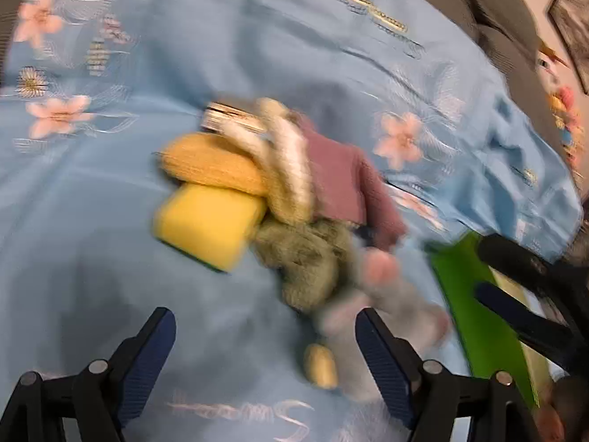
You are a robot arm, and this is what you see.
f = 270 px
1. How far would I have to move to get from the pink cloth at (350, 192) to the yellow sponge at (206, 222) in a straight line in cm? Digits only.
12.8
2. For a two-finger grasp, how wide is the yellow sponge at (206, 222) in cm? Digits only.
6.5
3. I want to know how far the yellow sponge at (206, 222) is from the camera. Answer in cm. Digits only.
18.9
